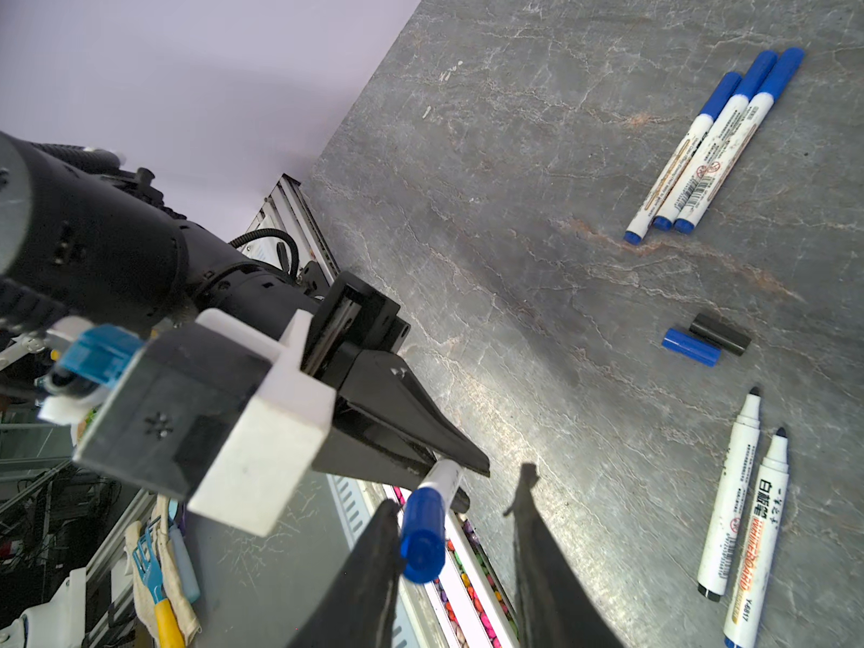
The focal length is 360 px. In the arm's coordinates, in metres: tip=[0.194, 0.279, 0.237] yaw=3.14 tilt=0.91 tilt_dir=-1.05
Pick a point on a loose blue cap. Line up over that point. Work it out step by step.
Loose blue cap: pixel (691, 347)
Where the gripper would land: (612, 455)
Error right in the picture ~ 0.062 m
Error up in the picture ~ 0.069 m
Picture right, in the arm's axes = (cos(yaw), sin(yaw)) = (cos(3.14), sin(3.14)) = (-1.000, 0.002)
Picture up, in the arm's axes = (-sin(yaw), cos(yaw)) = (-0.002, -1.000)
Move = error right * picture right + error up * picture up = 0.062 * (-1.000, 0.002) + 0.069 * (-0.002, -1.000) = (-0.062, -0.069) m
Target = tip + move = (0.194, 0.279) + (-0.062, -0.069) = (0.132, 0.210) m
Length of the move = sqrt((-0.062)**2 + (-0.069)**2) = 0.093 m
Lined up already (within 0.02 m)? 0.093 >= 0.02, so no
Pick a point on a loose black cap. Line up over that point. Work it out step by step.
Loose black cap: pixel (720, 333)
Where the gripper would land: (612, 455)
Error right in the picture ~ 0.080 m
Error up in the picture ~ 0.076 m
Picture right, in the arm's axes = (cos(yaw), sin(yaw)) = (cos(3.14), sin(3.14)) = (-1.000, 0.002)
Picture up, in the arm's axes = (-sin(yaw), cos(yaw)) = (-0.002, -1.000)
Move = error right * picture right + error up * picture up = 0.080 * (-1.000, 0.002) + 0.076 * (-0.002, -1.000) = (-0.080, -0.076) m
Target = tip + move = (0.194, 0.279) + (-0.080, -0.076) = (0.114, 0.203) m
Length of the move = sqrt((-0.080)**2 + (-0.076)**2) = 0.110 m
Lined up already (within 0.02 m)? 0.110 >= 0.02, so no
